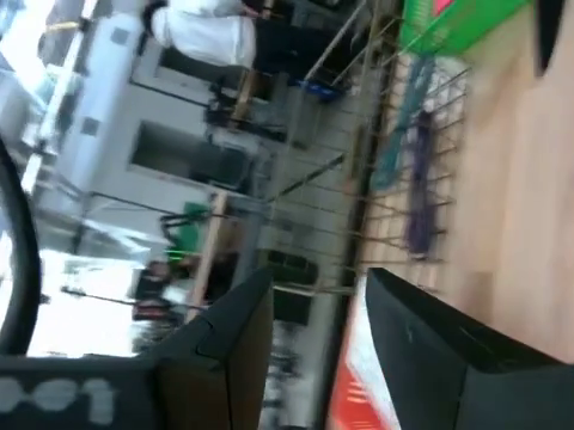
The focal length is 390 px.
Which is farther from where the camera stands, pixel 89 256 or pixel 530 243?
pixel 89 256

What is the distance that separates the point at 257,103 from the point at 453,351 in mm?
3504

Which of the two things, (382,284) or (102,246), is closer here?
(382,284)

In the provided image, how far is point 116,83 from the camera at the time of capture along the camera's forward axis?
3.558 meters

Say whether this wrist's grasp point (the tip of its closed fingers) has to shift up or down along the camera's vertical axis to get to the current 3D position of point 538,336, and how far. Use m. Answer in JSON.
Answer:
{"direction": "down", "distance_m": 0.058}

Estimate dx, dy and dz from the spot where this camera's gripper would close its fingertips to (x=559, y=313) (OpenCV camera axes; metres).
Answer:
(0.159, 0.041, 0.128)

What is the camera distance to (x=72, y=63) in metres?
3.488

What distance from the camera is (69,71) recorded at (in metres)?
3.475

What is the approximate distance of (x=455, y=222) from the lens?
14.02 inches

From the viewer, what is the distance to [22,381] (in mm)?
35

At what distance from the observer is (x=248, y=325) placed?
0.072 meters

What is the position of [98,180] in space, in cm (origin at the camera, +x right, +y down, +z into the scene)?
(-164.7, -29.8, 338.0)

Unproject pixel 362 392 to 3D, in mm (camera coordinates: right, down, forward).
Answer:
(66, 154, 332)

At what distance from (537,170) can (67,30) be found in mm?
4186

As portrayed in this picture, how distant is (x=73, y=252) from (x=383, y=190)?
3.361 m

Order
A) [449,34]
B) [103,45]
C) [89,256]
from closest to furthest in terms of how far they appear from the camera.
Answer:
[449,34] → [89,256] → [103,45]

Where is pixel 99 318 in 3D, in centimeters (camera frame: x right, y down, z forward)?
(-155.4, 86.0, 319.4)

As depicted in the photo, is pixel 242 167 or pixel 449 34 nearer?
pixel 449 34

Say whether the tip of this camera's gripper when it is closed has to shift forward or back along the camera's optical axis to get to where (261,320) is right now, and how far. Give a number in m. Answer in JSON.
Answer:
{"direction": "back", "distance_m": 0.027}

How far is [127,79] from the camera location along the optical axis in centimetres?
357.7

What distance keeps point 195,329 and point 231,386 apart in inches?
0.55

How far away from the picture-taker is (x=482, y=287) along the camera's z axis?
30.4 centimetres

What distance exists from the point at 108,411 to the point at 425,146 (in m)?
0.424

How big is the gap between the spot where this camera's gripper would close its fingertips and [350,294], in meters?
0.401

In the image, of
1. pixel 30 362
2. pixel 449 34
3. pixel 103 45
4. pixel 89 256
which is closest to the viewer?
pixel 30 362

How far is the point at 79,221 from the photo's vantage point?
3.290 m

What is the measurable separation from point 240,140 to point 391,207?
3.098m
